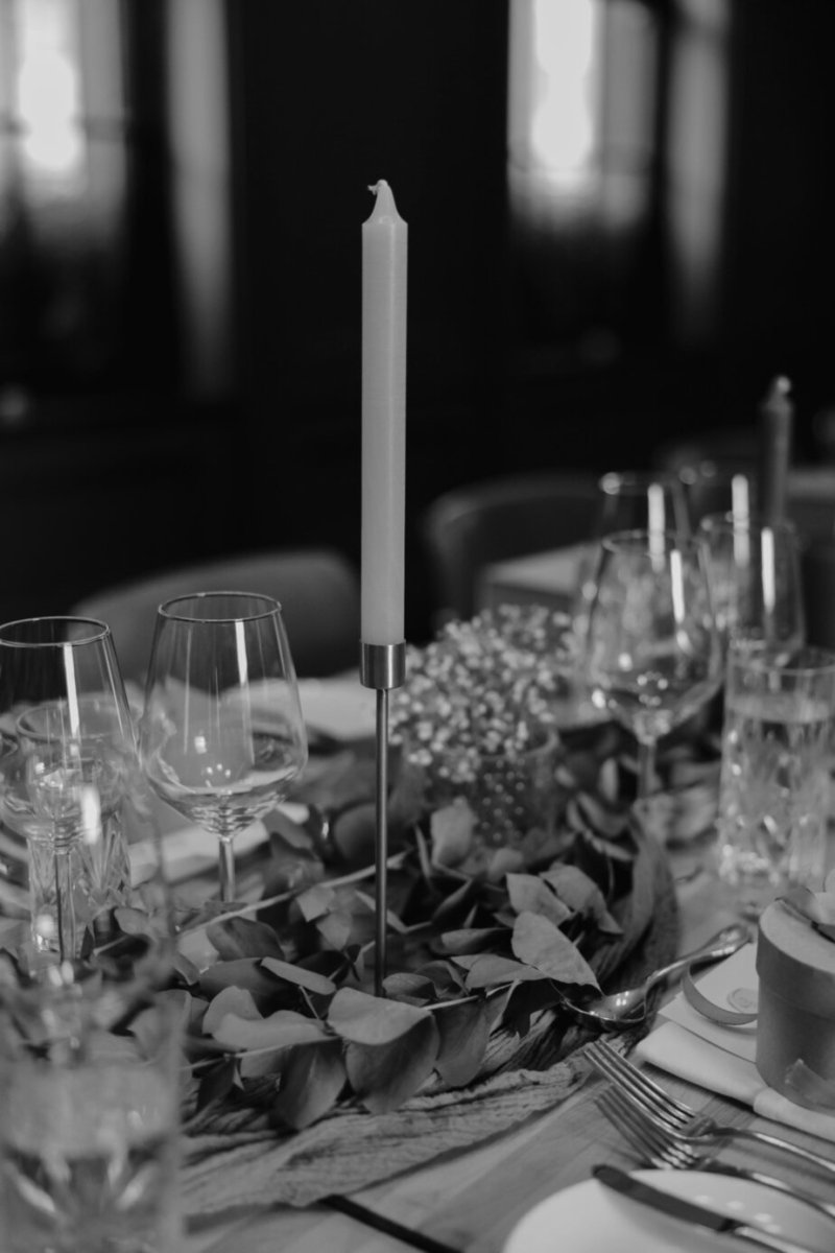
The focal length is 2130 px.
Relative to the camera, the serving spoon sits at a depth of 118.1 cm.
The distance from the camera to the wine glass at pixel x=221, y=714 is 121.2 cm.
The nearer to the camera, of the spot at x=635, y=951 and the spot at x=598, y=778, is the spot at x=635, y=951.
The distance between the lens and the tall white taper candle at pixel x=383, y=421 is 108.3 cm.
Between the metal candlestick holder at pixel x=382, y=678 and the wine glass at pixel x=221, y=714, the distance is 13.3 cm.
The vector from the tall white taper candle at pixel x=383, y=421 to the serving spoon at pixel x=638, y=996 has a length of 35.3 cm.
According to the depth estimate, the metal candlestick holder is 111.9 cm from the camera.
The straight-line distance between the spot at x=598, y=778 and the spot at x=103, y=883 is 45.4 cm.
